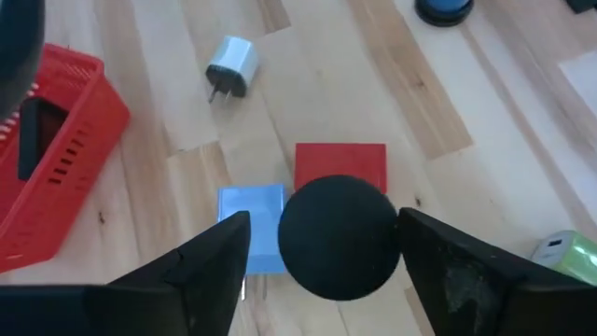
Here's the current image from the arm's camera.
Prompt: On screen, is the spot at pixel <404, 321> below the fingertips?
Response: yes

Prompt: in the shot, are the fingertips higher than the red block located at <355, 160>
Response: no

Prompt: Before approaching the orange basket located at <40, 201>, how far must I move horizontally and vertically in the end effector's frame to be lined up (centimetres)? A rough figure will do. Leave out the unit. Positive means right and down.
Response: [-17, 3]

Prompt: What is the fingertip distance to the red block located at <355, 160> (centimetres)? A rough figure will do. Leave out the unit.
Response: 10

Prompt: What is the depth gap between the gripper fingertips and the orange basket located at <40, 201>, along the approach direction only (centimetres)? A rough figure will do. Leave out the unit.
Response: 7

